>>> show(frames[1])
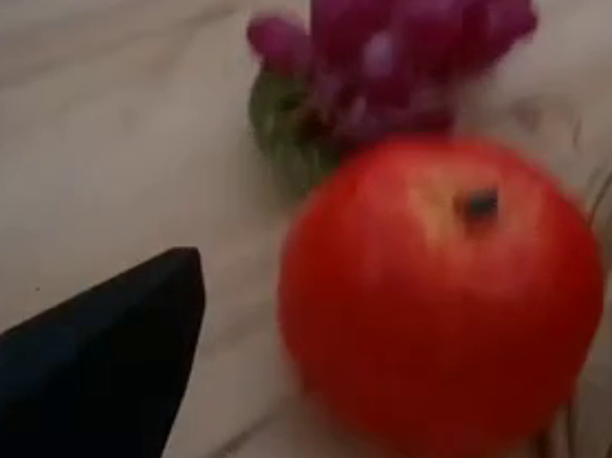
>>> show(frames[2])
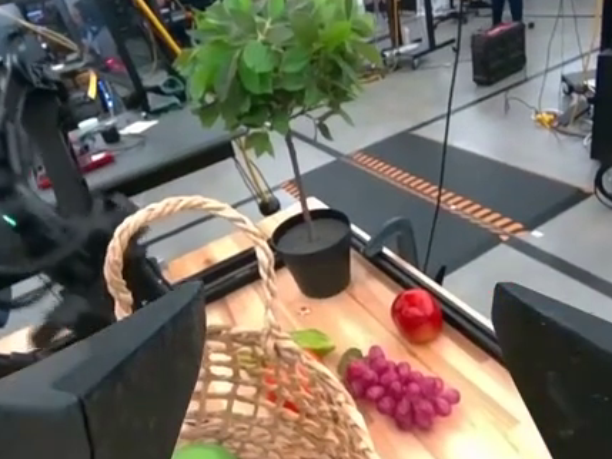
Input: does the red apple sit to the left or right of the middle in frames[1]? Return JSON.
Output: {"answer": "right"}
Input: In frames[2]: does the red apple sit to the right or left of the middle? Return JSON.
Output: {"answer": "right"}
